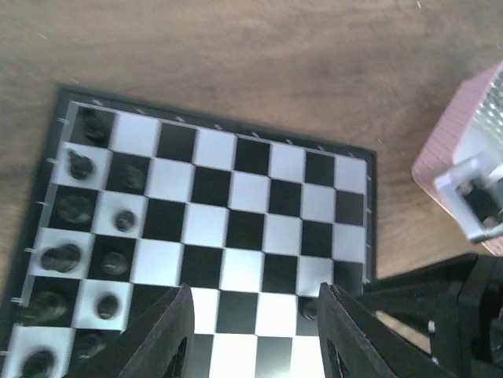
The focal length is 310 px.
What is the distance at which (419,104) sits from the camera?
354mm

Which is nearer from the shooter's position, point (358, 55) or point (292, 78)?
point (292, 78)

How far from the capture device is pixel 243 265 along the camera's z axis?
24.3 centimetres

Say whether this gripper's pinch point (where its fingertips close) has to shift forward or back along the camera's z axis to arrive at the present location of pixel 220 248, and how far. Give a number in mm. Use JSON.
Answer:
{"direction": "forward", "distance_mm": 146}

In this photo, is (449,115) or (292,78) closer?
(292,78)

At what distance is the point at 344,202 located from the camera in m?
0.281

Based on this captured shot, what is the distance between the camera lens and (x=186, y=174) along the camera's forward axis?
0.245 m

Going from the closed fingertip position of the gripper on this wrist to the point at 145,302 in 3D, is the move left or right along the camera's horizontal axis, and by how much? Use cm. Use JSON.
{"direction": "left", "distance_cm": 7.8}

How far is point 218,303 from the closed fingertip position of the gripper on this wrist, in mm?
149

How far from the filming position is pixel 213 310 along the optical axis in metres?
0.230

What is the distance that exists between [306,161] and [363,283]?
118mm

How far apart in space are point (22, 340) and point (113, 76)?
20.6 cm

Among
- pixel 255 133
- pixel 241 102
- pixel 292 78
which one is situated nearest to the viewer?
pixel 255 133

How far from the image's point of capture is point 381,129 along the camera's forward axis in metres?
0.331

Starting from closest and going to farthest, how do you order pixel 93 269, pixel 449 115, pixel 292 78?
pixel 93 269 < pixel 292 78 < pixel 449 115

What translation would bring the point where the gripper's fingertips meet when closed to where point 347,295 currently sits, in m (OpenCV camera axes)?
(0.024, -0.007, -0.014)

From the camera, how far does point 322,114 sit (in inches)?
12.34

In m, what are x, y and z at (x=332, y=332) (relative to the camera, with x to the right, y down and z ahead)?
(0.020, 0.037, 0.080)

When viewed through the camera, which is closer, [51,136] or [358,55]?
[51,136]

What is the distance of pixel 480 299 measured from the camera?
14.7 centimetres

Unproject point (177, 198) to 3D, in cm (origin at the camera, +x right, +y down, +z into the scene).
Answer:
(-6.0, 0.5, 24.0)

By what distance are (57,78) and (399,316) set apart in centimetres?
32.2

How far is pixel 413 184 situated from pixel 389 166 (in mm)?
34

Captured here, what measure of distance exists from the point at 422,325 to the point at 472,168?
12.0 centimetres

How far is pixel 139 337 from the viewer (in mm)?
62

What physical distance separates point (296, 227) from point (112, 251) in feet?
0.472

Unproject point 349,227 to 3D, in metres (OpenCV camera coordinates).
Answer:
(0.086, 0.033, 0.277)
